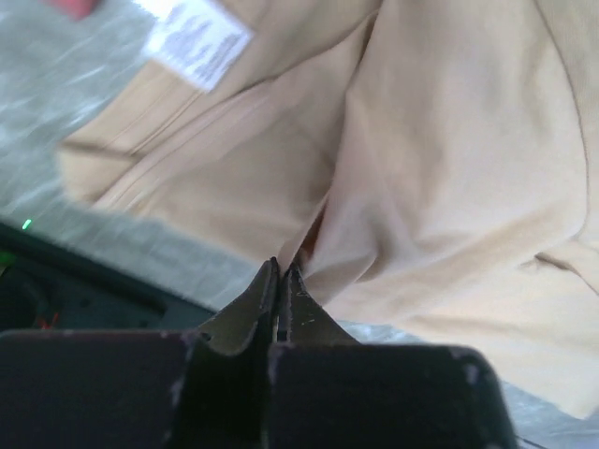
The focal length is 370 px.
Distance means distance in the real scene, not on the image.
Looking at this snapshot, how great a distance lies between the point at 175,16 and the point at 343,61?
6.9 centimetres

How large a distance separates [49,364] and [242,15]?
150mm

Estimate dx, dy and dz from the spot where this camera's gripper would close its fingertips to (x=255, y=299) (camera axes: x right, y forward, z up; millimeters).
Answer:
(-6, -48, -2)

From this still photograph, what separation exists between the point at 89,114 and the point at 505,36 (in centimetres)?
18.3

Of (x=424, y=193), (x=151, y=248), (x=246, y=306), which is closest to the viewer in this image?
(x=246, y=306)

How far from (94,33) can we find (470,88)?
6.23 inches

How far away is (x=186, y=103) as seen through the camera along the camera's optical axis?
0.534 ft

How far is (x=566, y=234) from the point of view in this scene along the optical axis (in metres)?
0.223

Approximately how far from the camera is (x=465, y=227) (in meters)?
0.205

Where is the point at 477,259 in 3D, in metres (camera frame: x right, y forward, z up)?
(0.114, 0.232, -0.021)

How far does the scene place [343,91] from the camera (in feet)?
0.544

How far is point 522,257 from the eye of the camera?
0.234 metres

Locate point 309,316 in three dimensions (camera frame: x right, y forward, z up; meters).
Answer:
(0.003, 0.090, -0.022)

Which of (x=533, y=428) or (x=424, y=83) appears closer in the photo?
(x=424, y=83)

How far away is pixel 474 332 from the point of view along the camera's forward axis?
0.328 meters

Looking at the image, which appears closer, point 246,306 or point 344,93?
point 246,306

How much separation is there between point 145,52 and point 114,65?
15mm

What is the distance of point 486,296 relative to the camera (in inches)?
11.20

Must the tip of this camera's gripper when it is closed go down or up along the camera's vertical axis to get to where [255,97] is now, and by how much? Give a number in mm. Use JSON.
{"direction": "up", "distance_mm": 73}

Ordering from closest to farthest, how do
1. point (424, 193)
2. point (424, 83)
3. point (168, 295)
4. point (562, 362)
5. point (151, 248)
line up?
point (424, 83)
point (424, 193)
point (151, 248)
point (168, 295)
point (562, 362)

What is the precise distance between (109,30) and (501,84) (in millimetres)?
167

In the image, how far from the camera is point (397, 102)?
0.542ft

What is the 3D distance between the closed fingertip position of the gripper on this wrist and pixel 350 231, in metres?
0.048

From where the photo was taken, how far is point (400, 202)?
188 millimetres

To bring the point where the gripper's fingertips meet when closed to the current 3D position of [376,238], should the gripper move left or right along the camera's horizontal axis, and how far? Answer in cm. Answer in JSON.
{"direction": "right", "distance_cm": 4.8}

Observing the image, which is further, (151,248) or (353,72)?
(151,248)

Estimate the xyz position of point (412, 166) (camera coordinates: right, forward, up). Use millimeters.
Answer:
(56, 180, 30)
